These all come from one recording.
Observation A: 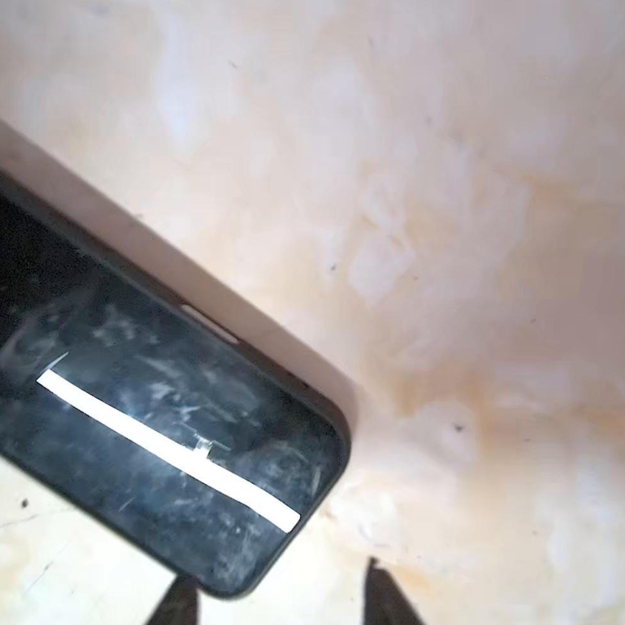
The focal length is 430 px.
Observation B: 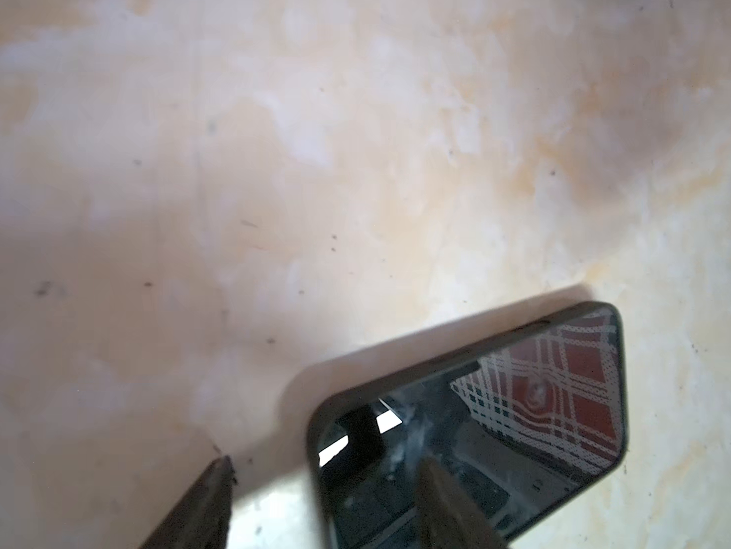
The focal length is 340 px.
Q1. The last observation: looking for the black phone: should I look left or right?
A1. right

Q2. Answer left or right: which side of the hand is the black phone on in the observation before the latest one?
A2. left

